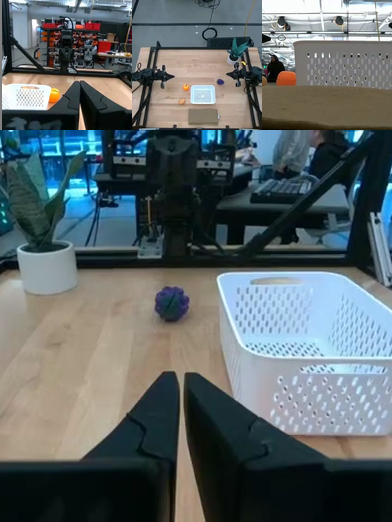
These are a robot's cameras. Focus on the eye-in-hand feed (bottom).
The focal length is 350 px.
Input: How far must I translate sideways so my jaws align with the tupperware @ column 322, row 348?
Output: Right: 19.8 cm.
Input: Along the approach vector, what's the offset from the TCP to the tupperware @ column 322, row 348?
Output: Approx. 29.9 cm.
